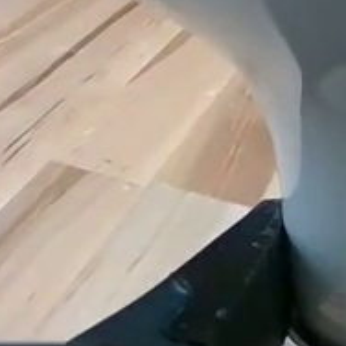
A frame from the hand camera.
further back: pixel (207, 66) or pixel (251, 308) ... pixel (207, 66)
distance camera to pixel (313, 69) ... 5.9 centimetres
pixel (69, 60) distance from pixel (251, 308) ... 23.6 centimetres
range delta pixel (69, 60) minus pixel (254, 133) ... 4.8 centimetres
estimated depth of pixel (69, 122) ... 26.0 centimetres
camera range to pixel (11, 280) ... 20.4 centimetres
